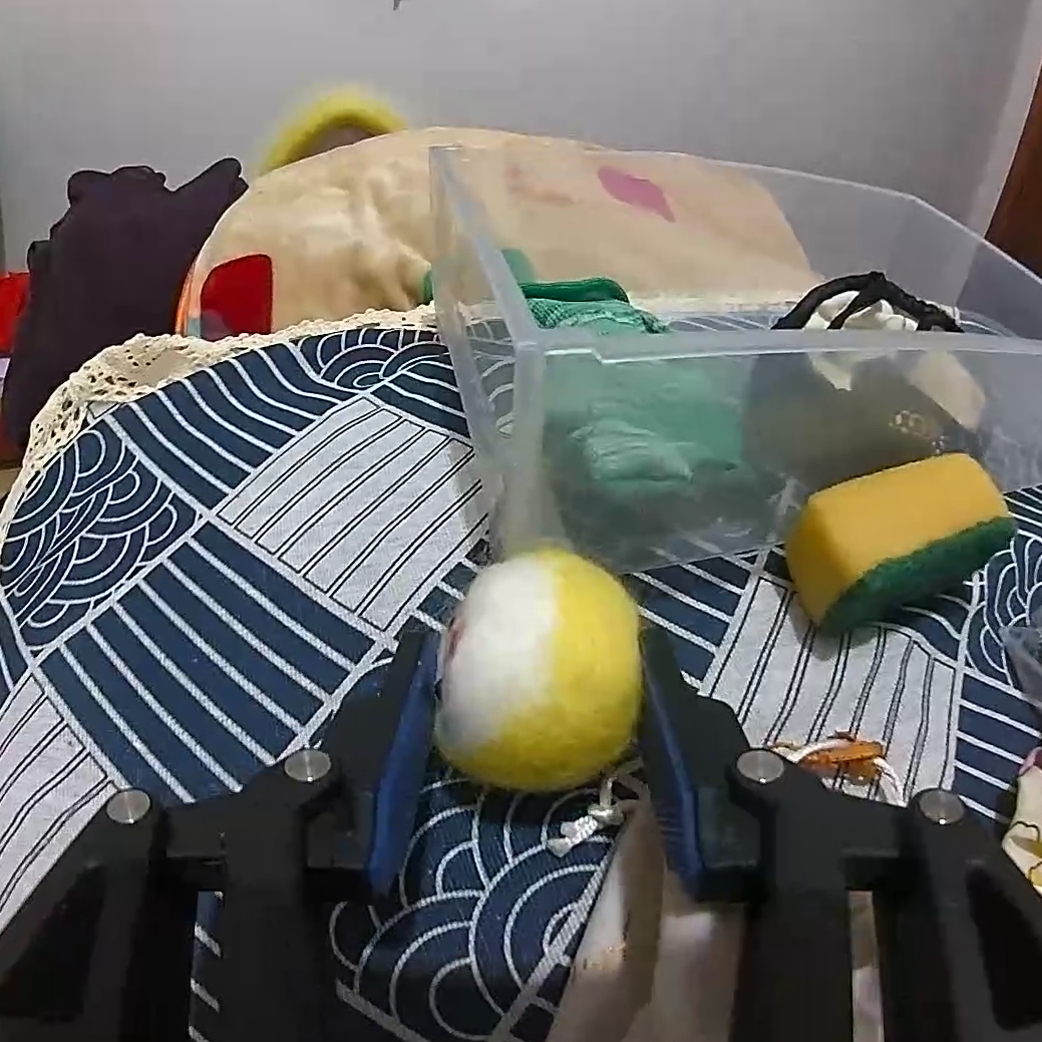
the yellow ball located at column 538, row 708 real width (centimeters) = 3
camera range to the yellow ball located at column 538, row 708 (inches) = 4
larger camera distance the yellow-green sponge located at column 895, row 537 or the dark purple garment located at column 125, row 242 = dark purple garment
